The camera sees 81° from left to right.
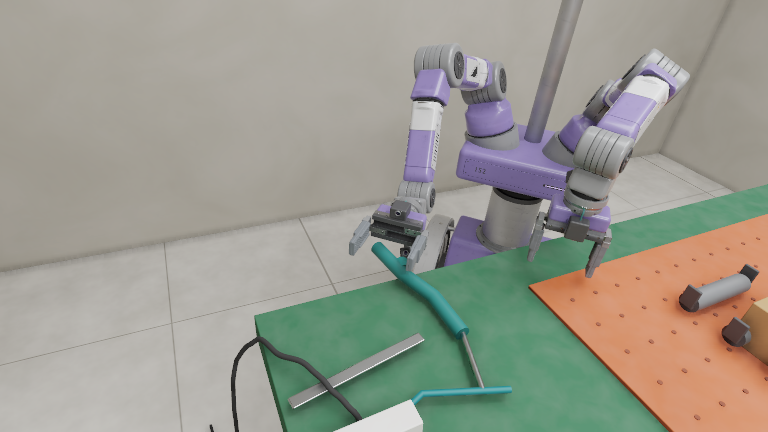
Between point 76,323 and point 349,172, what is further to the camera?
point 349,172

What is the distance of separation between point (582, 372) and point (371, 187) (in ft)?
5.489

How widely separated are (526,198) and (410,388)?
2.938ft

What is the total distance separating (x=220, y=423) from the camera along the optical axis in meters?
1.314

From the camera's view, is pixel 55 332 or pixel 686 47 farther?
pixel 686 47

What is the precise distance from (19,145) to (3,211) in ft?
0.905

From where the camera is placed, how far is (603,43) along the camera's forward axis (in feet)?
7.846

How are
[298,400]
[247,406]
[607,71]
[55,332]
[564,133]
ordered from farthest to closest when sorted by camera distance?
[607,71] → [55,332] → [247,406] → [564,133] → [298,400]

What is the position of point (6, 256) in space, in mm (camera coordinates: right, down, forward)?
(-1439, 154, 1715)

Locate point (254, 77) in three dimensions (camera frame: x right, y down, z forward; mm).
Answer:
(-499, -534, 1735)

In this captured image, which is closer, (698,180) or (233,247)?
(233,247)

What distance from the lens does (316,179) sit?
6.915 feet

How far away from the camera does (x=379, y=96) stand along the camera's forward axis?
2007 millimetres

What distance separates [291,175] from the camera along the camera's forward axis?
2040 millimetres

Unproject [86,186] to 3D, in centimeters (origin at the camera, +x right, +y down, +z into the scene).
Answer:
(-112.2, -11.1, 169.7)

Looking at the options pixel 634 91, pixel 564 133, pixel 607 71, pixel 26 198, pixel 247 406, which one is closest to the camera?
pixel 634 91

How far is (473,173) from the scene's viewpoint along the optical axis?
130.5 cm

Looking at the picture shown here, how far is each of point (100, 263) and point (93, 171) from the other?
0.392 m

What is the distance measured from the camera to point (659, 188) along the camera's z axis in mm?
2739

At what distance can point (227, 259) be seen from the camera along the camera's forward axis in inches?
74.91

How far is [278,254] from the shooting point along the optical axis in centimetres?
195.5

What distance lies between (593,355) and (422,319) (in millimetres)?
274

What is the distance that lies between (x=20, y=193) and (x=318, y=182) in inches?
44.11
